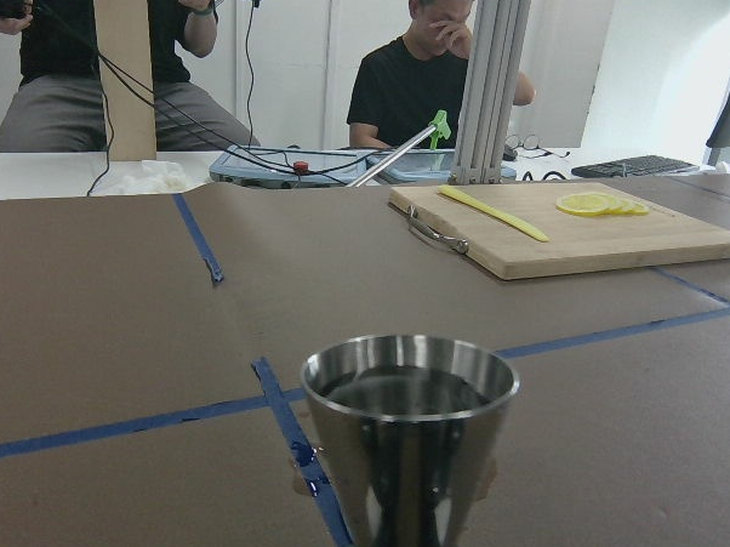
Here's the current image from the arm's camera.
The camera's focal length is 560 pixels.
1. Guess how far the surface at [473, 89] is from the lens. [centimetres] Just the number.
71.6
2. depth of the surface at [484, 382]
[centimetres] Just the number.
13.8
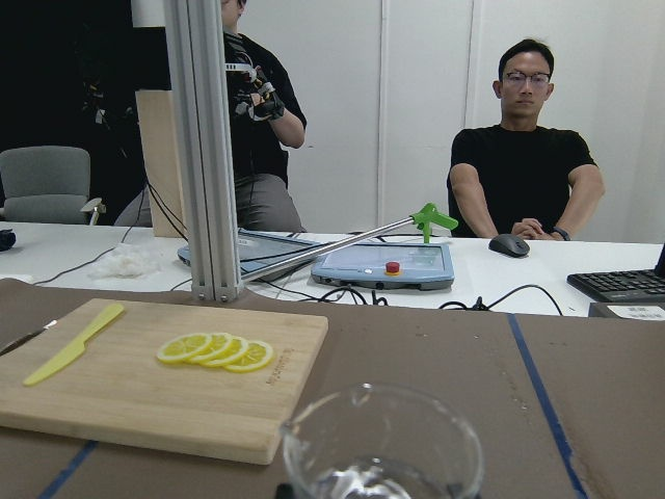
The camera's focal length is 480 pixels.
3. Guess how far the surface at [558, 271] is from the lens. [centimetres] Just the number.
106.4
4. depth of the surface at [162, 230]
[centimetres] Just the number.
135.5
